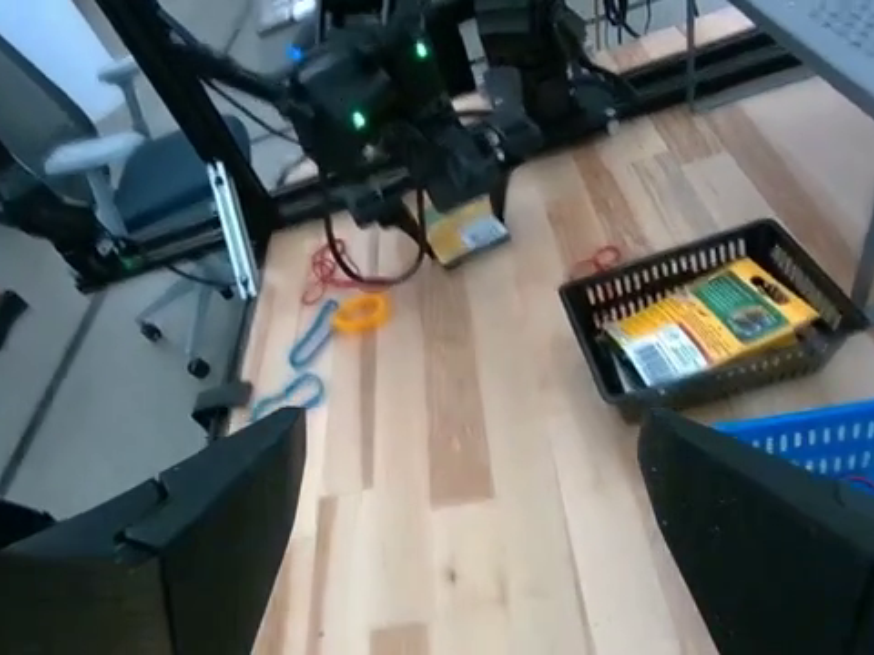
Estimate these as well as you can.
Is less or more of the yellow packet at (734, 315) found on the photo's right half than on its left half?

More.

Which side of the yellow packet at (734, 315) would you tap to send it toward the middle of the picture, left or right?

Right.

